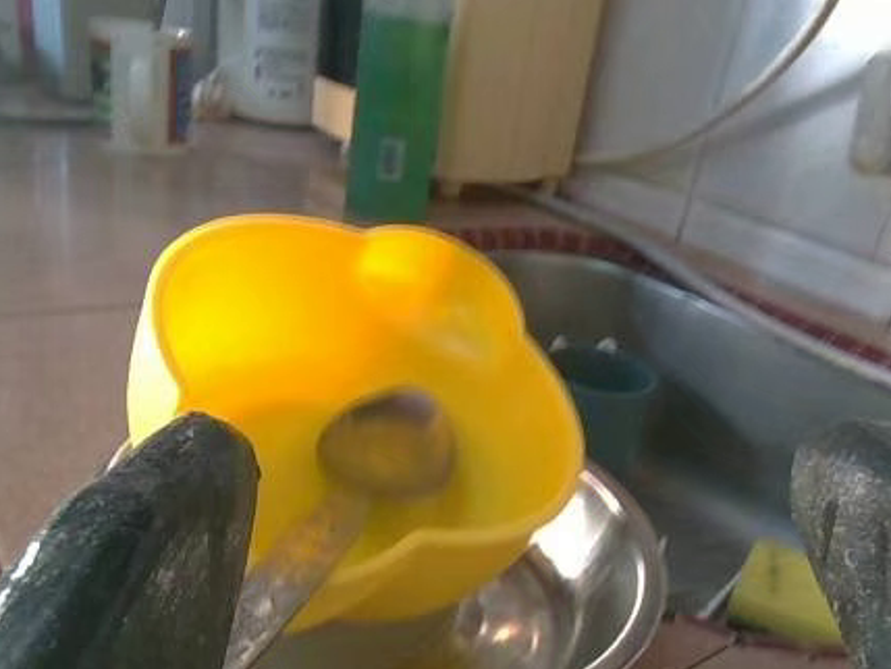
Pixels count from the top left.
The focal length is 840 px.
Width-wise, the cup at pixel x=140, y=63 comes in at 7 cm.
